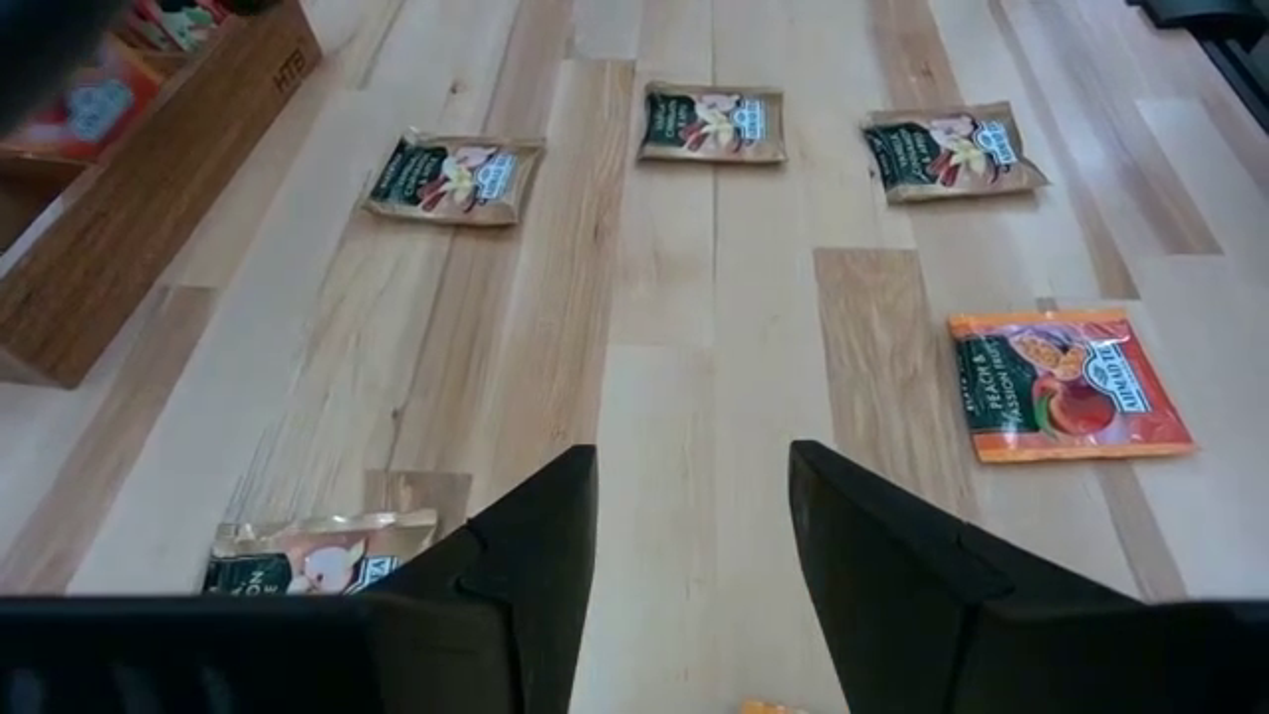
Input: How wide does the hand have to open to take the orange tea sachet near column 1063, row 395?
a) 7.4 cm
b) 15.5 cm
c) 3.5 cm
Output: a
